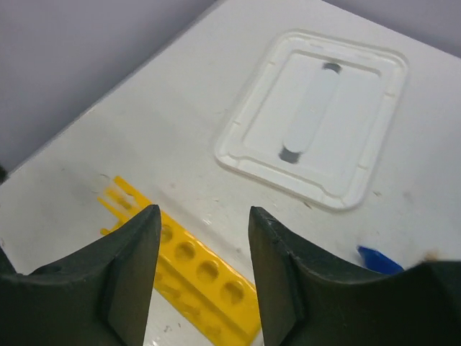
the yellow holed rack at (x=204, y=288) approach-axis distance ahead of gripper: 28 millimeters
